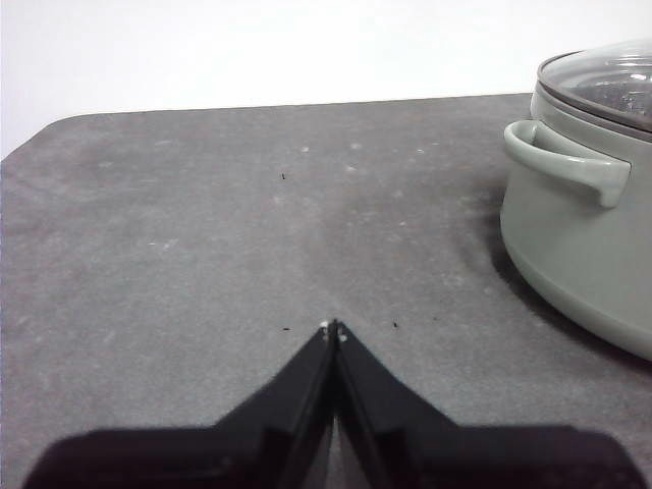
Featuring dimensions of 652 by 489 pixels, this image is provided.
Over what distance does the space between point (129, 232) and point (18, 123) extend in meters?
0.46

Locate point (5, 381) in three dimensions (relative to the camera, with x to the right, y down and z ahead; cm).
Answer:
(-19.3, 8.1, 27.3)

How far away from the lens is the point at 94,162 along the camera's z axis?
0.56 meters

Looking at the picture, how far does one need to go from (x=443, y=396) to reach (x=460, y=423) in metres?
0.02

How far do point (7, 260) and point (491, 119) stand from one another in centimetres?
60.5

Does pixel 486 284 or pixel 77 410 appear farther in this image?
pixel 486 284

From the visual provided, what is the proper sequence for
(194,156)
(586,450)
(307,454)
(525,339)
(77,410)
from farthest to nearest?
(194,156) → (525,339) → (77,410) → (307,454) → (586,450)

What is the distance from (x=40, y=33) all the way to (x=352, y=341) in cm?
75.4

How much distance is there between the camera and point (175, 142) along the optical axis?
61.1 centimetres

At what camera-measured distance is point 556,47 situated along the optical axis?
76.1 centimetres

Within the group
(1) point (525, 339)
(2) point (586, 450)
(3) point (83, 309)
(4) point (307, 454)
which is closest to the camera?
(2) point (586, 450)

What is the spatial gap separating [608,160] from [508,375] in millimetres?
129

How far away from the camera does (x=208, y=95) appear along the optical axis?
725mm

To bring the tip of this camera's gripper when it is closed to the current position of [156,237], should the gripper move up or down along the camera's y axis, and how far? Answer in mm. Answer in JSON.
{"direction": "up", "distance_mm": 33}

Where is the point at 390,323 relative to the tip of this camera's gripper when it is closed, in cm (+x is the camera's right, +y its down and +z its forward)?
(3.8, 2.6, 17.6)

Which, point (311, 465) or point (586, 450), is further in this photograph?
point (311, 465)

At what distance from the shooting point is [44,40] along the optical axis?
2.161 feet

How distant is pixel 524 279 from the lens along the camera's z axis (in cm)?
34.7

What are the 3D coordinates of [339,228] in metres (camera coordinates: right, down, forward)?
(0.006, -0.015, 0.415)

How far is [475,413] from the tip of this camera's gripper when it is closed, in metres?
0.15

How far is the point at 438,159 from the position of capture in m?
0.55

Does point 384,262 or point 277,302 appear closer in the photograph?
point 277,302

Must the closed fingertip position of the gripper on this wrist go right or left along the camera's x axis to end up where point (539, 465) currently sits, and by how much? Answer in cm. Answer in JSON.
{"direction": "right", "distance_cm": 2.3}

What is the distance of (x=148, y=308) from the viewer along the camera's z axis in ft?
1.07

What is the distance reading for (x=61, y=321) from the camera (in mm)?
316

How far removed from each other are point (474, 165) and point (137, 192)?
14.57 inches

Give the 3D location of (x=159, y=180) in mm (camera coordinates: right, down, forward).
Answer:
(-191, -70, 509)
